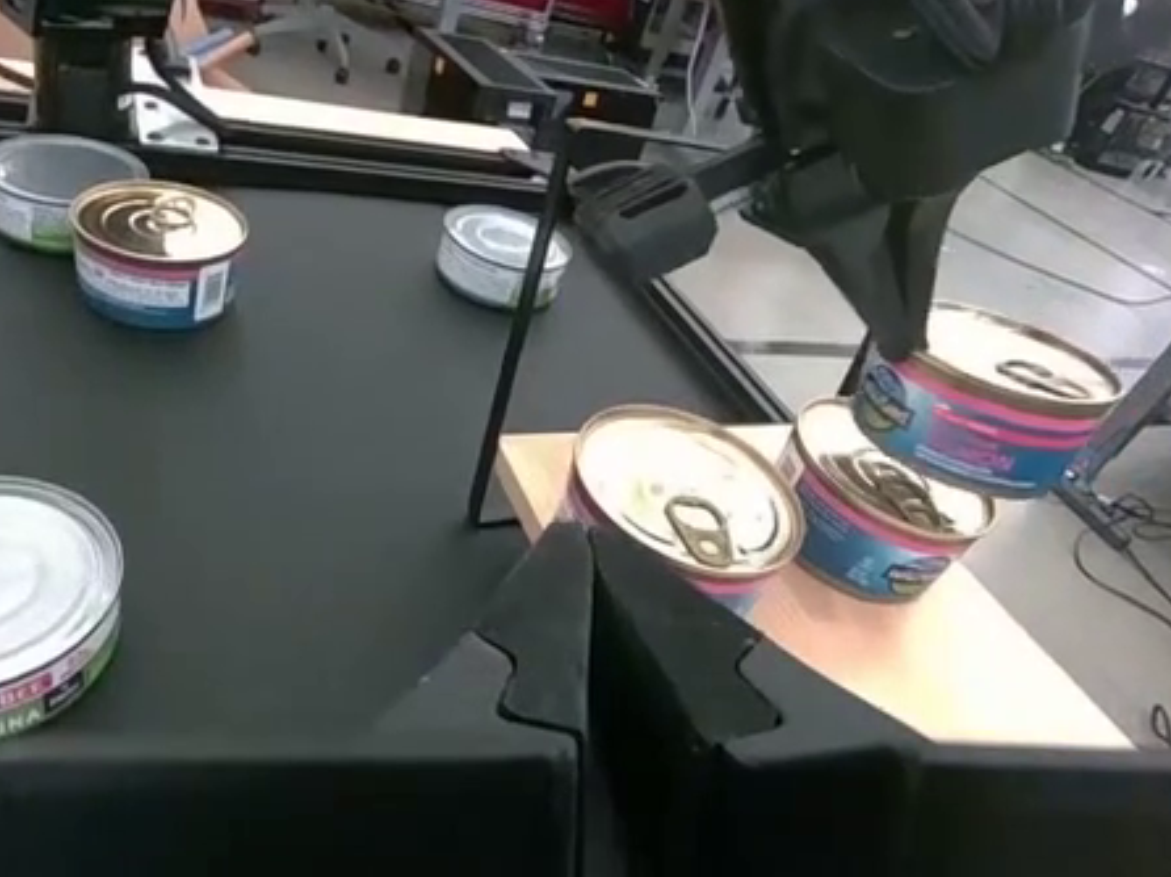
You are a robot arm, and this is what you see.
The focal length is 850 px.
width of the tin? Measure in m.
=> Maybe 0.069 m.
